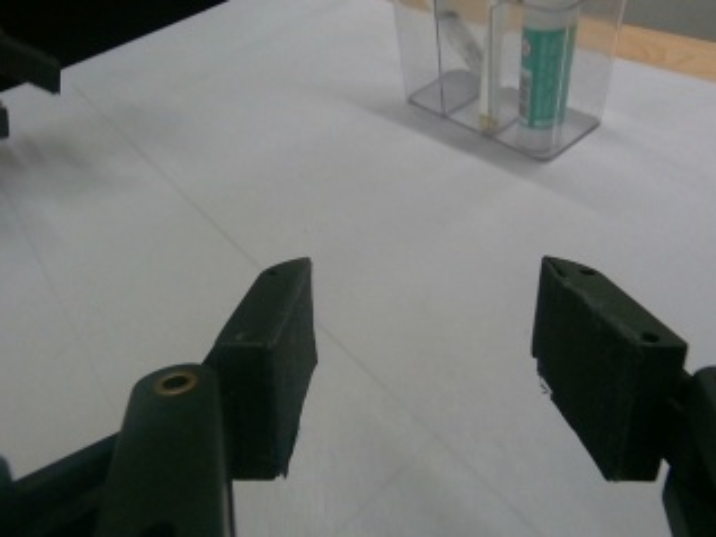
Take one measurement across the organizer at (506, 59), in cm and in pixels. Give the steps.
True span: about 13.1 cm
Edges: (406, 80), (607, 80)
Span in the image = 607 - 406 = 201 px
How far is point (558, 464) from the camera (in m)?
0.171
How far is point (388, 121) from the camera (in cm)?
34.2
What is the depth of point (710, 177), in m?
0.257
